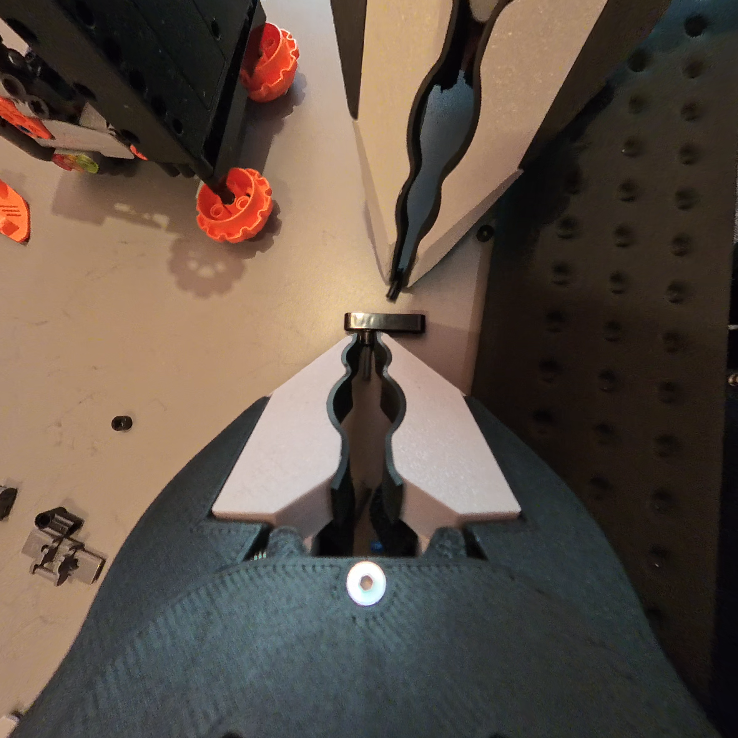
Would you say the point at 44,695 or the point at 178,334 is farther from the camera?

the point at 178,334

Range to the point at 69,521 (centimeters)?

14.4 centimetres

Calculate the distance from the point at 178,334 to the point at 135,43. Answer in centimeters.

10.7 centimetres

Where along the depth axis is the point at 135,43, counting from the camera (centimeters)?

9.6 centimetres

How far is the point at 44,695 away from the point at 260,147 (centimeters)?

21.0 centimetres

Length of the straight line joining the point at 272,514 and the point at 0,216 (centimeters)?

22.8 centimetres

